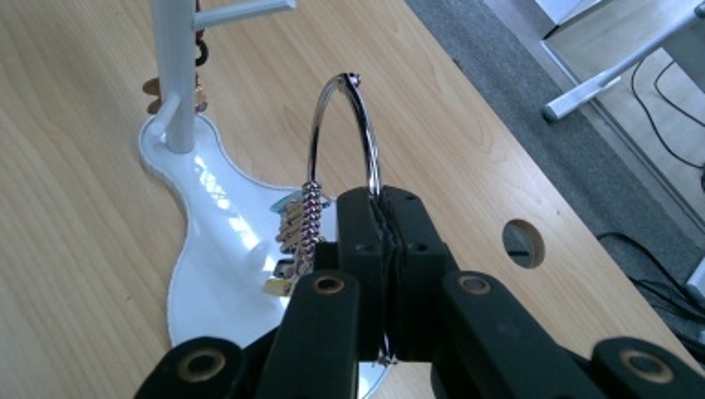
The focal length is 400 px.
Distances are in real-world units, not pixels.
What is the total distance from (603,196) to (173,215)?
154.5 cm

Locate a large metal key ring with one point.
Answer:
(345, 134)

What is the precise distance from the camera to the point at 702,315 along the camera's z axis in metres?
1.38

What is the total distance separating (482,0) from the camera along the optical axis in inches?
63.77

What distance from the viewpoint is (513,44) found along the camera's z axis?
5.195 ft

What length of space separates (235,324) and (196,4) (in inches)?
7.57

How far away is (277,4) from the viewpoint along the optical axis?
0.588 feet

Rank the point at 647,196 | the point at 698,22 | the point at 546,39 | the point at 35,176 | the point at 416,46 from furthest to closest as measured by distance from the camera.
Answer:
1. the point at 546,39
2. the point at 647,196
3. the point at 698,22
4. the point at 416,46
5. the point at 35,176

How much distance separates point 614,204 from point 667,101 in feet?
2.48

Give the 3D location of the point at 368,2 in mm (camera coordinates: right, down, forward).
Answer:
(18, -218, 438)

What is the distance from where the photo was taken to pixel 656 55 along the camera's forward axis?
6.321 ft

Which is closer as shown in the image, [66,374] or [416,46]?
[66,374]

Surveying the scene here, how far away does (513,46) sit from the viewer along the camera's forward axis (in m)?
1.58

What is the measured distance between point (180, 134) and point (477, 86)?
1.34 metres

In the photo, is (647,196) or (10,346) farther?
(647,196)

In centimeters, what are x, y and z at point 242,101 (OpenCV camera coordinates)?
(-9.5, -8.5, 34.0)

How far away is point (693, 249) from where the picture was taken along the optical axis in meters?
1.50

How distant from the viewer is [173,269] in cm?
27.2
